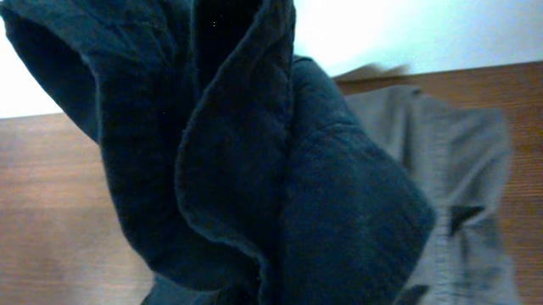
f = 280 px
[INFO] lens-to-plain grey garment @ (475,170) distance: 19 cm
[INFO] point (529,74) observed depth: 30 cm
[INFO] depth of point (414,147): 21 cm
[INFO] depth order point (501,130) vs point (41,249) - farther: Point (41,249)
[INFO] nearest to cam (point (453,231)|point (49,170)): Point (453,231)
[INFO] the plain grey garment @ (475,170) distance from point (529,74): 21 cm
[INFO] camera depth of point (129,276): 32 cm
